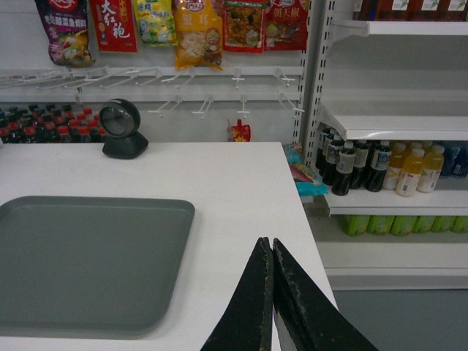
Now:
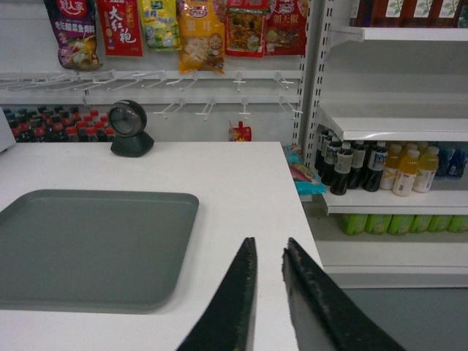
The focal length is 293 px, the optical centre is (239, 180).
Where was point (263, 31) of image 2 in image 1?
[263, 25]
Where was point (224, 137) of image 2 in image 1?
[222, 136]
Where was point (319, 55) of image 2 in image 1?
[321, 50]
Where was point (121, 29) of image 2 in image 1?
[114, 23]
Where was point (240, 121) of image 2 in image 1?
[238, 119]
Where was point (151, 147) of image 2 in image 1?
[145, 148]
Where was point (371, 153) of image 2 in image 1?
[374, 152]
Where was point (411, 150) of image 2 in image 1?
[415, 149]
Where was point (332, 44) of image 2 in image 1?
[334, 39]
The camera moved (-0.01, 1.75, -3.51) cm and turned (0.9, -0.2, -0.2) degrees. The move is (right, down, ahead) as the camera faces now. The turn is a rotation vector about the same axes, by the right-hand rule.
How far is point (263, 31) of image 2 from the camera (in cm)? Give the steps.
Match in image 1: (263, 25)
Lens distortion: small
With the camera's turn undone = (263, 25) rotated by (-0.9, 0.2, 0.2) degrees = (264, 31)
Shift in x = 264 - 263 = 1 px, too small to triangulate
Depth: about 104.4 cm
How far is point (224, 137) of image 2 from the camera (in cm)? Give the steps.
Match in image 1: (222, 136)
Lens distortion: small
With the camera's turn undone = (222, 136) rotated by (-0.9, 0.2, 0.2) degrees = (223, 141)
Shift in y = 141 - 137 = 4 px, too small to triangulate
Depth: about 127.1 cm
